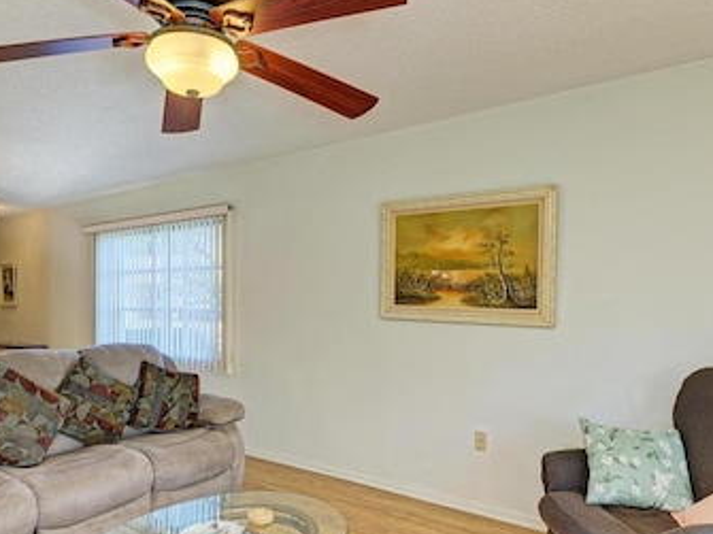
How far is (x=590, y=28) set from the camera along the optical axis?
250cm

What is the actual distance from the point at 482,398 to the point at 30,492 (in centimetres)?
249

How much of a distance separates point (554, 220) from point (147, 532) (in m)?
2.58

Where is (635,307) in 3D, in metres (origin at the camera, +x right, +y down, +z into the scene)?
(1.41, 0.22, 3.07)

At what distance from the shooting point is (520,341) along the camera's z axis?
11.1ft

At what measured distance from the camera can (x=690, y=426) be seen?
8.55 ft

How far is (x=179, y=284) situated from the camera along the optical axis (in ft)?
16.6

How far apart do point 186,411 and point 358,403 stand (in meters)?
1.25

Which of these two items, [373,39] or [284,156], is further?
[284,156]

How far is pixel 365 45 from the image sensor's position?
101 inches

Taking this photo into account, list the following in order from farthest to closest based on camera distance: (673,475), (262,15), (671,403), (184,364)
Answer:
(184,364) → (671,403) → (673,475) → (262,15)

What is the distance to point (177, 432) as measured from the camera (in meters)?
3.26

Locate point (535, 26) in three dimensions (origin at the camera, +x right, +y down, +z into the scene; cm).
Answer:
(72, -98, 246)

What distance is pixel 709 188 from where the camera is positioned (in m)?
2.90

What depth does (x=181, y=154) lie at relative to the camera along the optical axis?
4.29 meters

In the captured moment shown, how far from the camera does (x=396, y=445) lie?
3810 mm

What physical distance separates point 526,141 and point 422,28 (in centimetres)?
123

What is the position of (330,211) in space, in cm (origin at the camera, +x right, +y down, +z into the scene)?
(-21, -40, 420)

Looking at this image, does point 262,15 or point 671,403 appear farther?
point 671,403

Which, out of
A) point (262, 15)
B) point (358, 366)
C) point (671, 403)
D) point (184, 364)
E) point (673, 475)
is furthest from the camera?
point (184, 364)

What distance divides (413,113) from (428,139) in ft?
0.89

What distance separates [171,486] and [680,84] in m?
3.28

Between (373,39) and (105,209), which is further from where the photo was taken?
(105,209)
